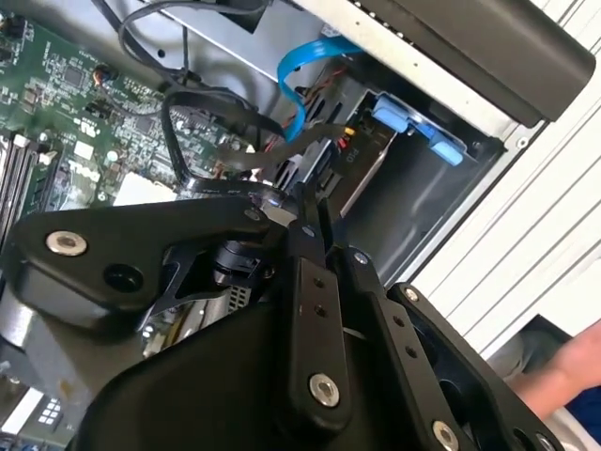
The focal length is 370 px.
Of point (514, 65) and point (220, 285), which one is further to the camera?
point (514, 65)

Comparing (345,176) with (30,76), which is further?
(30,76)

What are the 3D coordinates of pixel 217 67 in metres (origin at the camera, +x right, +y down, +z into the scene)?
(-0.065, -0.124, 0.293)

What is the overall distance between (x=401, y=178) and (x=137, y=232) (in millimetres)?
198

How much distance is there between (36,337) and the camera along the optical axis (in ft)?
0.217

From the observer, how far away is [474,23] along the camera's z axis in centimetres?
14.0

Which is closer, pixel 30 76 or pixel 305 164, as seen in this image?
pixel 305 164

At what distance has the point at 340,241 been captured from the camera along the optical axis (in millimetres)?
135

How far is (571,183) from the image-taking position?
35.4 centimetres

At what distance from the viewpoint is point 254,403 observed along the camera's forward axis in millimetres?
66

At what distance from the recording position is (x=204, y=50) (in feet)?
0.946

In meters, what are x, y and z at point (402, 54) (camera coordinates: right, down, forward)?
(0.040, -0.066, 0.144)

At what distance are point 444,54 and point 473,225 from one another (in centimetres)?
26.7

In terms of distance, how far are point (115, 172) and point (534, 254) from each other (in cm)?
42.5

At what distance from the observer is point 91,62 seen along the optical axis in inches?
11.10

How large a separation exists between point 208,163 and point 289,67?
0.178 meters

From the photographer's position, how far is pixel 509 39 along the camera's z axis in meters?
0.143
